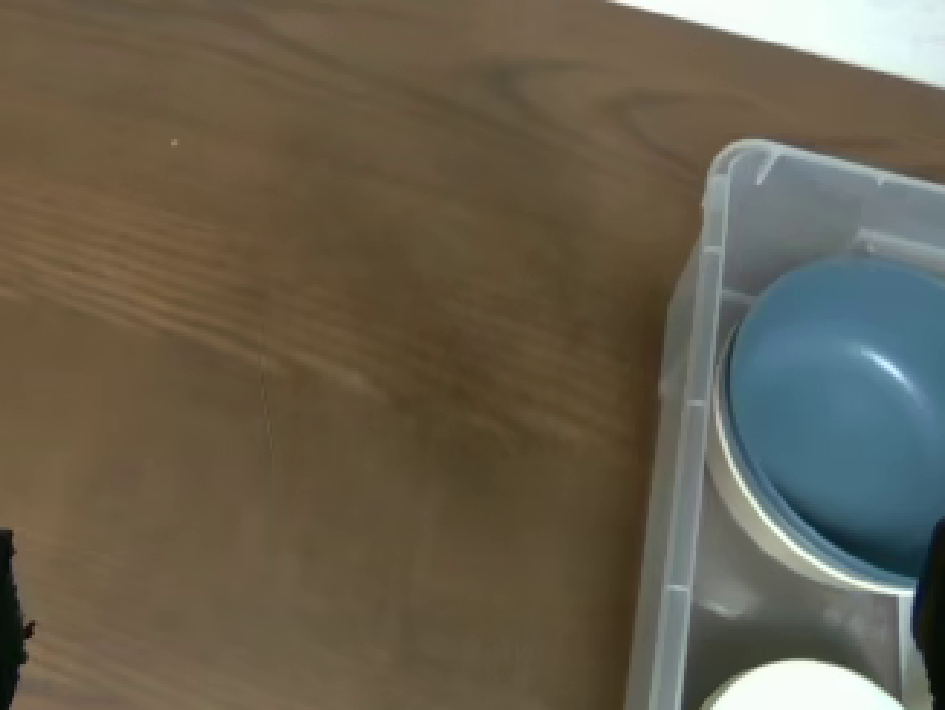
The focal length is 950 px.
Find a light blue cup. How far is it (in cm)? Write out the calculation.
Position in the image: (885, 427)
Opposite edges: (869, 589), (915, 271)
Apparent size = sqrt((915 - 869)^2 + (589 - 271)^2) = 321 px
Actual size: about 16.8 cm
Distance from the camera = focal length * actual size / apparent size = 950 * 16.8 / 321 = 49.7 cm
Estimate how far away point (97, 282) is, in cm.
55.6
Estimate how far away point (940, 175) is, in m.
0.667
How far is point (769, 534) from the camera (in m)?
0.460
